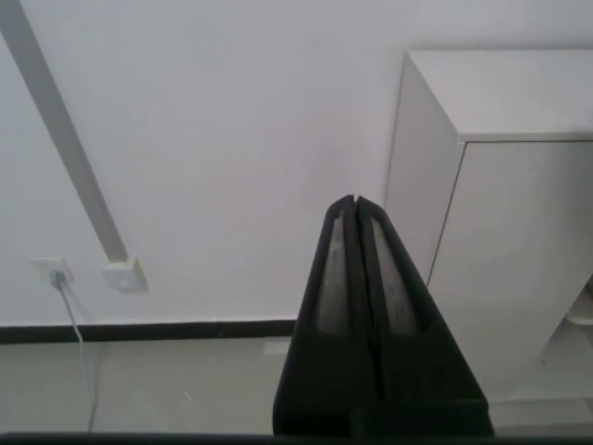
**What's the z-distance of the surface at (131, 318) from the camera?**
Roughly 993 mm.

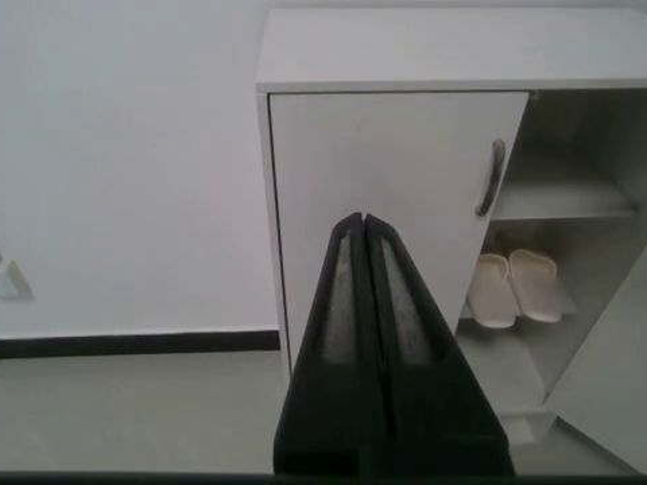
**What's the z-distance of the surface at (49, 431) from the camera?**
Roughly 875 mm.

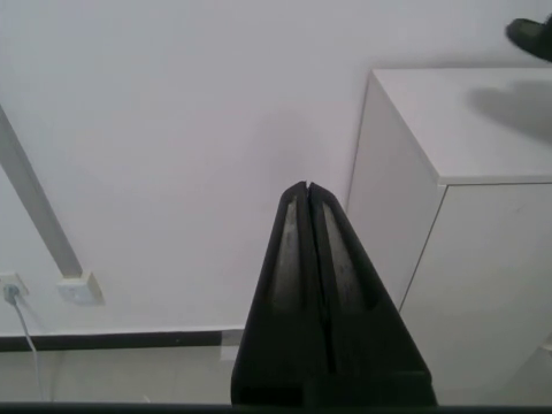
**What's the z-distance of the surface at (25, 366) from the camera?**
Roughly 909 mm.

